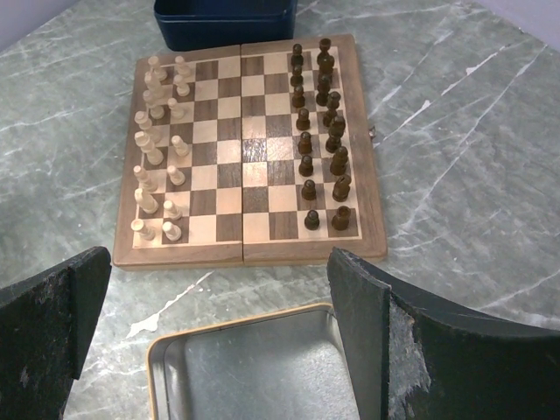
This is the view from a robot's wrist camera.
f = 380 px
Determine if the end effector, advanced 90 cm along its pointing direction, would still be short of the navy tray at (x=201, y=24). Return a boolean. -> false
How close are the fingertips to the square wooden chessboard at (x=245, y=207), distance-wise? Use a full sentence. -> From the end effector fingertips to the square wooden chessboard it is 26.3 cm.
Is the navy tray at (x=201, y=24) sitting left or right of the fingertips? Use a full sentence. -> Relative to my fingers, the navy tray at (x=201, y=24) is on my left.
